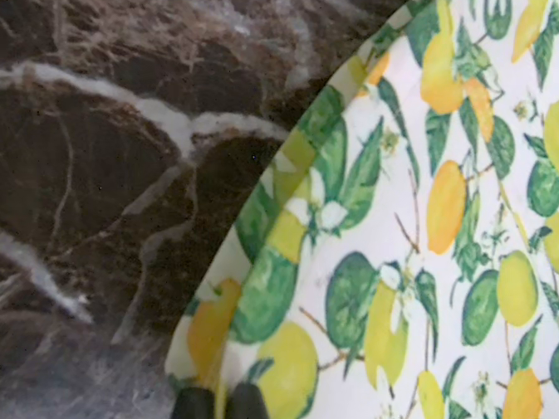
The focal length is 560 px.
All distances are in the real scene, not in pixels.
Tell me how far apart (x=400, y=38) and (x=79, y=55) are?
91 millimetres

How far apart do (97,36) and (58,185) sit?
1.34 inches

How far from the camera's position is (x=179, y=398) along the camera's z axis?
0.096m

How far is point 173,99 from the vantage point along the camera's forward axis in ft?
0.449

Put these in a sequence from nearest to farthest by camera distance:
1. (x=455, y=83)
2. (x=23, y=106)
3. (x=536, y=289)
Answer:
1. (x=23, y=106)
2. (x=455, y=83)
3. (x=536, y=289)

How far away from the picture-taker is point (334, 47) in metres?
0.160

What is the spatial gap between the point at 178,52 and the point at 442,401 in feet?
0.385

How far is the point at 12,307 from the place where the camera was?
0.405 feet

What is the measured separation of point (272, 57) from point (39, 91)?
0.204ft

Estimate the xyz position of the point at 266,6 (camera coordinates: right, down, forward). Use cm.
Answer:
(-0.4, -5.2, 14.8)

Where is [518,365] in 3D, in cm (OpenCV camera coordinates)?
(7.3, 4.3, 19.5)

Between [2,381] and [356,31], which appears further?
[356,31]

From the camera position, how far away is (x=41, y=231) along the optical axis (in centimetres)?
12.4

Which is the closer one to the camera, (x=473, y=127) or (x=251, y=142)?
(x=251, y=142)

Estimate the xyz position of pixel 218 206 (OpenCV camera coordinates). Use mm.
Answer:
(-16, -2, 147)

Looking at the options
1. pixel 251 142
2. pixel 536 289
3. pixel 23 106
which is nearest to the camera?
pixel 23 106

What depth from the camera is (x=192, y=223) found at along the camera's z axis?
0.144 m

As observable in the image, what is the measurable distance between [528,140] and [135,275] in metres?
0.132

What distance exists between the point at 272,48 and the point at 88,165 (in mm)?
58

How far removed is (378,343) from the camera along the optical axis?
0.160 metres

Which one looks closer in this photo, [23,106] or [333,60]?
[23,106]

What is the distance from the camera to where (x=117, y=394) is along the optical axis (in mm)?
138

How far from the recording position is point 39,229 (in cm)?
12.4
